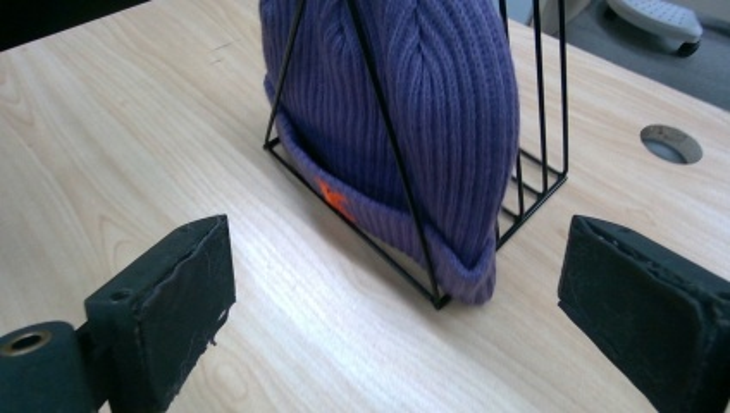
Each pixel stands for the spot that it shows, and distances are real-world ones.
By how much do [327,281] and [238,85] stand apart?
0.747 ft

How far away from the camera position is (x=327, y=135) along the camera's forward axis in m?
0.233

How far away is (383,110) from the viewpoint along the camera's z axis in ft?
0.569

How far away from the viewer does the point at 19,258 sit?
0.250 m

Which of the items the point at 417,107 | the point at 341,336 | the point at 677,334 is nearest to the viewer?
the point at 677,334

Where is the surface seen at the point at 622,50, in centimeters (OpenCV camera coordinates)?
(99.2, -59.7, 142.7)

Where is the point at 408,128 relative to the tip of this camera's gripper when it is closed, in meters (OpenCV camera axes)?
(0.011, -0.041, 0.054)

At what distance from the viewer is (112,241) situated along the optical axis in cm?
25.9

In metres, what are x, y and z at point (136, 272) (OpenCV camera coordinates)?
(-0.039, 0.012, 0.064)

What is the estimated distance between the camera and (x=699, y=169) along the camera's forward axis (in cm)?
31.0

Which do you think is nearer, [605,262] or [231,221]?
[605,262]

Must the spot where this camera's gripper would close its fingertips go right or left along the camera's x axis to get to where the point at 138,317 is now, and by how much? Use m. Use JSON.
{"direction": "left", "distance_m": 0.043}

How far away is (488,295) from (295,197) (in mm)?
153

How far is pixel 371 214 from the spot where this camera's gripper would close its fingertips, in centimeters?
11.1

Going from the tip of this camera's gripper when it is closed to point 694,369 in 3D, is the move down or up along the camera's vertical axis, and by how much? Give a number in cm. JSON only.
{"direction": "down", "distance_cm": 1.9}

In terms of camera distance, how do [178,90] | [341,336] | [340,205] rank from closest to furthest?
[341,336], [340,205], [178,90]

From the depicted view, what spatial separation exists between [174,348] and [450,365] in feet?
0.602

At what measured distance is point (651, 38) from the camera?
147.4 centimetres

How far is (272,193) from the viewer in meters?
0.286

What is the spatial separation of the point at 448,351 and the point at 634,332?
162mm

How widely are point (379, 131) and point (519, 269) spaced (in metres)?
0.135

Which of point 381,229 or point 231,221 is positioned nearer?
point 381,229

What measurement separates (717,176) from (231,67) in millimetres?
446

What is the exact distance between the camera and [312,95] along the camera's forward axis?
22.2cm

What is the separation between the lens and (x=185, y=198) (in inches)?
11.10

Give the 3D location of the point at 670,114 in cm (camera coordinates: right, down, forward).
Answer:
(28.9, -8.6, 35.0)

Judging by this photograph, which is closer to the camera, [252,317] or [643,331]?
[643,331]
